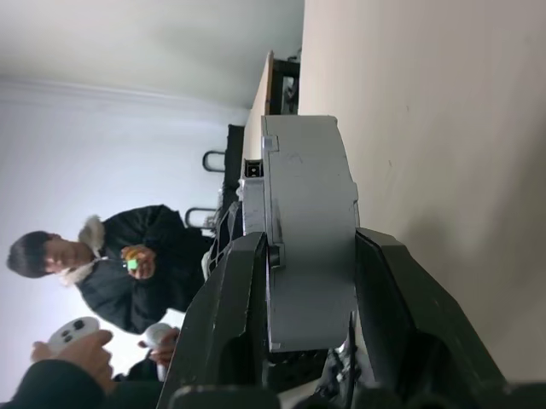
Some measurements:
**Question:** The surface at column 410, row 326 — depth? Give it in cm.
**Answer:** 6 cm.

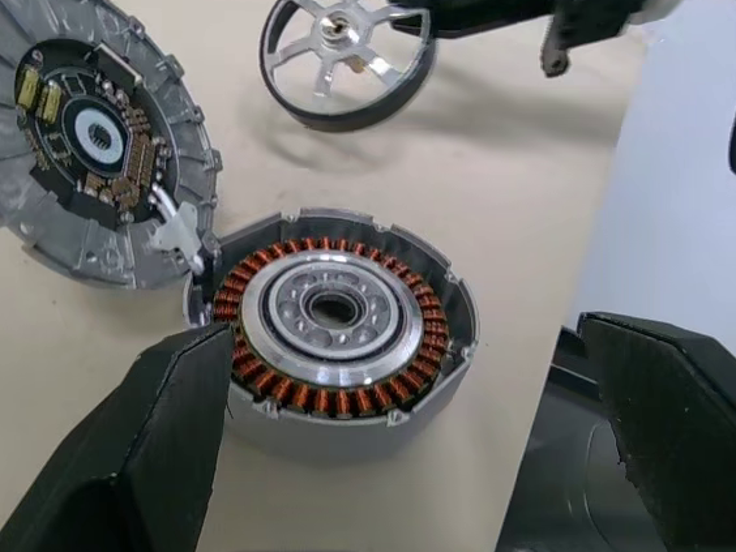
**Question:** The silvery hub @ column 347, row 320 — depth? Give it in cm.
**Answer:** 15 cm.

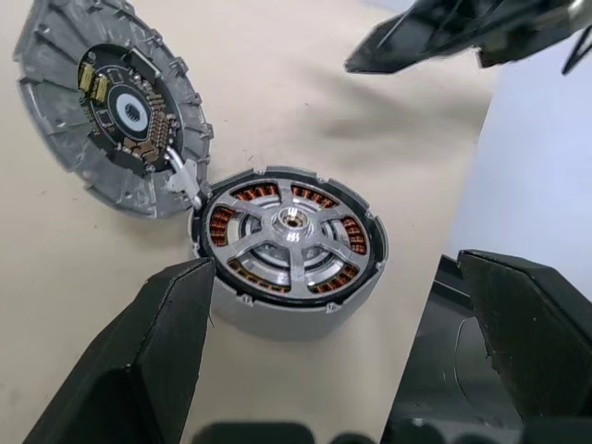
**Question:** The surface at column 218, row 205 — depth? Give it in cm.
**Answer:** 15 cm.

